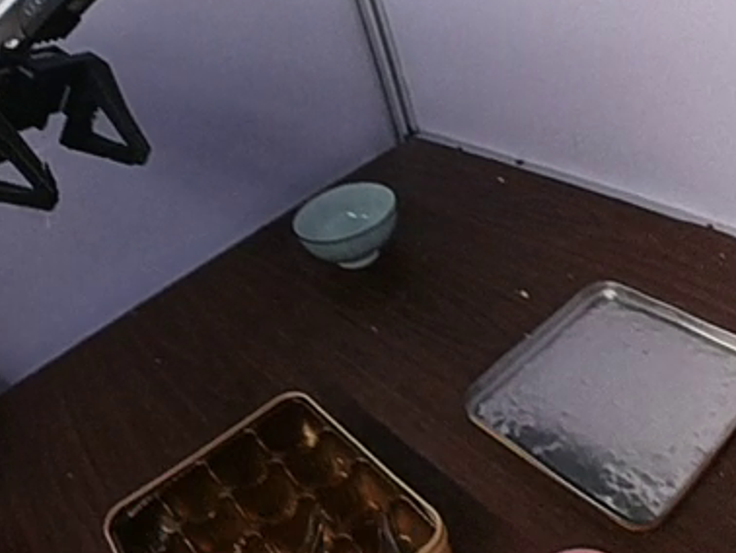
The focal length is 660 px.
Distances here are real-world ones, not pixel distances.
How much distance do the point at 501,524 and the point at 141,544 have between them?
252mm

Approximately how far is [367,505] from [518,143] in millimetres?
521

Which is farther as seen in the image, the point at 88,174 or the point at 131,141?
the point at 88,174

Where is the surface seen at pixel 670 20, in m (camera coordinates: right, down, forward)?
(0.279, -0.229, 0.530)

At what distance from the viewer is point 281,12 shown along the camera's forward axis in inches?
31.56

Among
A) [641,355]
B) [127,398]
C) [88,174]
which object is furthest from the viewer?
[88,174]

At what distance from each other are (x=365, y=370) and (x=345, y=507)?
0.528 feet

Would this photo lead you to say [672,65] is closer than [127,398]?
Yes

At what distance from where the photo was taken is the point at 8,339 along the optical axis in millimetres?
732

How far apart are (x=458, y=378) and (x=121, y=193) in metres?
0.471

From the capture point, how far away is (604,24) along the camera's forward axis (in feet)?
1.943

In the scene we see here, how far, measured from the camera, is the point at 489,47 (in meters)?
0.741

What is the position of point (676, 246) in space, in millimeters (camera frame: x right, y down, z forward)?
(295, -27, 584)

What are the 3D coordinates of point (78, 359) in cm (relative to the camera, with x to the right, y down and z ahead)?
(-32.8, 9.7, 70.1)

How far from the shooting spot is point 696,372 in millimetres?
459

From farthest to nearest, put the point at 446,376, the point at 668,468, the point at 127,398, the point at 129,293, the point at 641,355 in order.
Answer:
1. the point at 129,293
2. the point at 127,398
3. the point at 446,376
4. the point at 641,355
5. the point at 668,468

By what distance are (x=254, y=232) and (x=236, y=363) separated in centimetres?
24.1

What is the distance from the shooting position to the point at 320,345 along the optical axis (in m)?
0.617

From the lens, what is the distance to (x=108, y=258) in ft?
2.543

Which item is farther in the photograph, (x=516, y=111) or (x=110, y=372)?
(x=516, y=111)

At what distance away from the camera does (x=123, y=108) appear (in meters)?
0.408

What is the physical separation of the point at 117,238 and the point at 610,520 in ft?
2.090

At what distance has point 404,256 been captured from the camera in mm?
697
